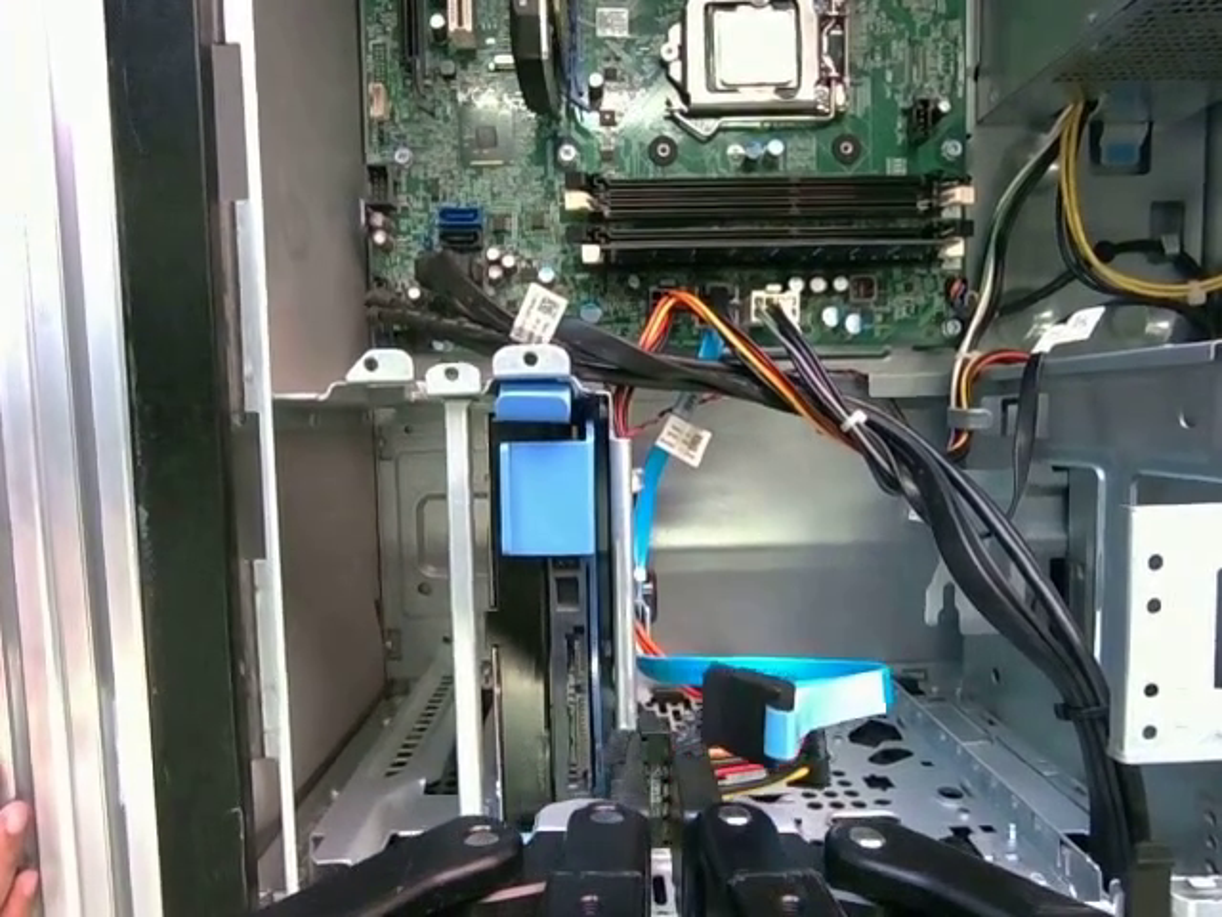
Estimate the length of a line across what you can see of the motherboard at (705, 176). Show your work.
Real span ≈ 23.9 cm
Edges: (367, 176), (965, 176)
Span in pixels = 965 - 367 = 598 px
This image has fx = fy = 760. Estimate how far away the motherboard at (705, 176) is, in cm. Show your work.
Distance = focal length * real span / span in pixels = 760 * 23.9 / 598 = 30.4 cm
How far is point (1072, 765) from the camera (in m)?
0.248
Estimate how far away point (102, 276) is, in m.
0.321
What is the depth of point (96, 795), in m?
0.335
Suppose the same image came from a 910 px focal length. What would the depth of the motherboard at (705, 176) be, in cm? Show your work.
Distance = focal length * real span / span in pixels = 910 * 23.9 / 598 = 36.4 cm
